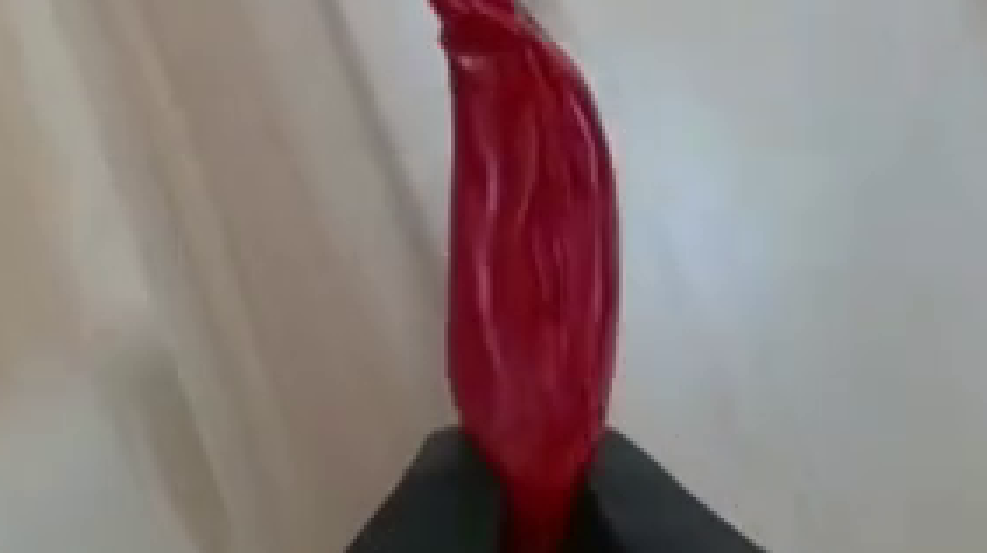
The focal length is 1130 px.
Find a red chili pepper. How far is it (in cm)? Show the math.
Pixel: (530, 159)
Opposite edges: (448, 313), (616, 302)
Span in the image = sqrt((616 - 448)^2 + (313 - 302)^2) = 168 px
Real span: about 1.5 cm
Distance = focal length * real span / span in the image = 1130 * 1.5 / 168 = 10.1 cm
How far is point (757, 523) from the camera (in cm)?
13.5
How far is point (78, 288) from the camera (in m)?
0.146
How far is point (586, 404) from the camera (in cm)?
9.8
